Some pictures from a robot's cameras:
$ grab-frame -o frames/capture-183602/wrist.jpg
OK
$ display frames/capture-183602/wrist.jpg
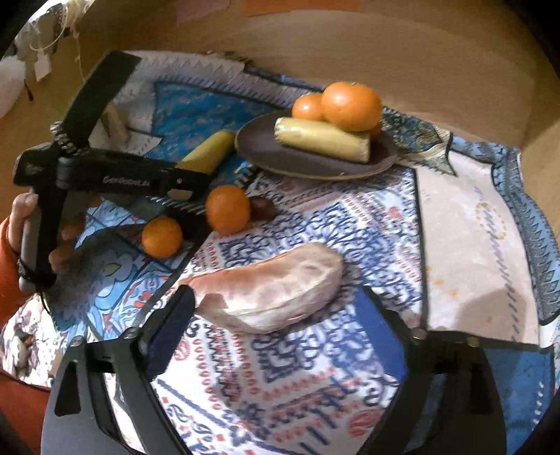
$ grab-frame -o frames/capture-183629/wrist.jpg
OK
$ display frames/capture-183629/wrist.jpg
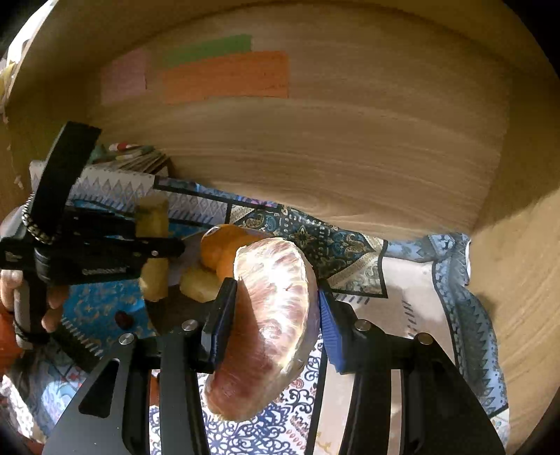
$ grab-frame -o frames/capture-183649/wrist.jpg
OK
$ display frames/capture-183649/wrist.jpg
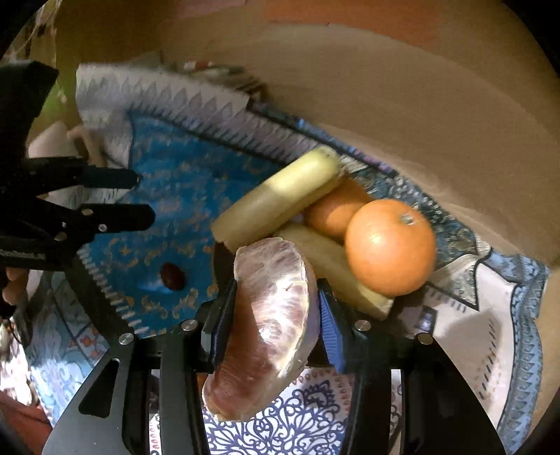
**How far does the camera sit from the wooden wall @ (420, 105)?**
16.1cm

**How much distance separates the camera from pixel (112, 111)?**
17.5cm

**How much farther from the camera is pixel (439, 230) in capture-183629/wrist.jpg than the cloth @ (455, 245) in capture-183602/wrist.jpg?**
12.4cm

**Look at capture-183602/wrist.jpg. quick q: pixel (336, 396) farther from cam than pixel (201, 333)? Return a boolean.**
false

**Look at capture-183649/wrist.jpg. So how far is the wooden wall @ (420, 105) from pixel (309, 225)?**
18.2cm

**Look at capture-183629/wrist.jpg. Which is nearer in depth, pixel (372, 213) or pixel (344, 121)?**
pixel (344, 121)

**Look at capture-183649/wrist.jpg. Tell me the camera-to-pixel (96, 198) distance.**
25.2cm

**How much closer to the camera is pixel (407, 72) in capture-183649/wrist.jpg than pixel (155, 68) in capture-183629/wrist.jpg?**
8.1cm

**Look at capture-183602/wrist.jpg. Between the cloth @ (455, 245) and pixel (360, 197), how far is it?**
10.2cm

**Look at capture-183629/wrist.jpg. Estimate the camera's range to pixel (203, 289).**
20.9cm

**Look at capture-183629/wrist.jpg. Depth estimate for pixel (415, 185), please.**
24.2cm

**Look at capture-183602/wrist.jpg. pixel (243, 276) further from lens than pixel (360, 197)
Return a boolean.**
false

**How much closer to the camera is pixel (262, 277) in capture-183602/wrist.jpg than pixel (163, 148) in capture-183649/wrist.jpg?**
11.8cm

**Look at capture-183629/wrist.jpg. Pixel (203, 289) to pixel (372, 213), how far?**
24.6cm

